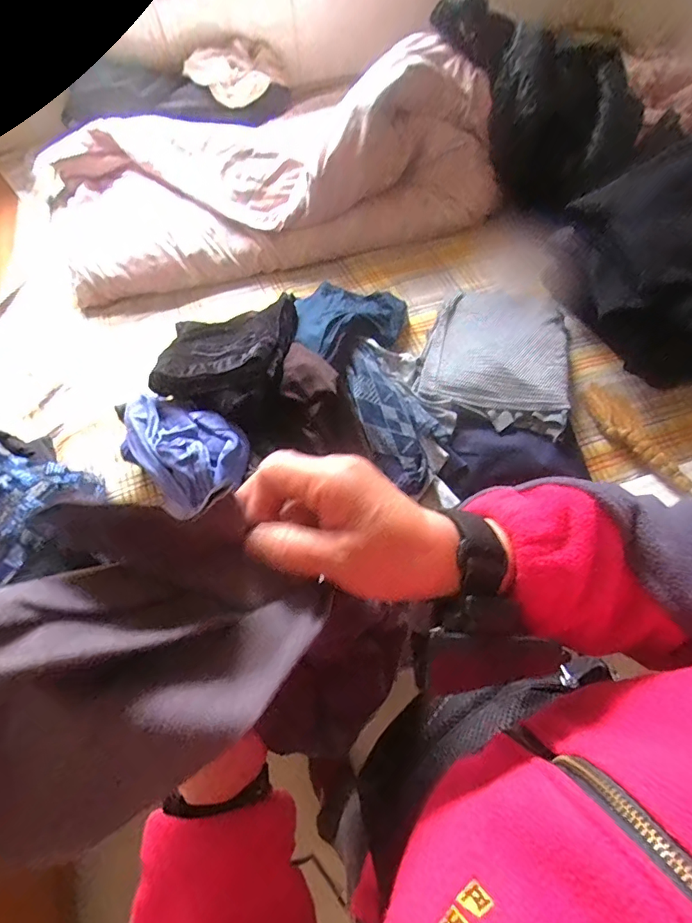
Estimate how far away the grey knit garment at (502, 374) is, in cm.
94.6
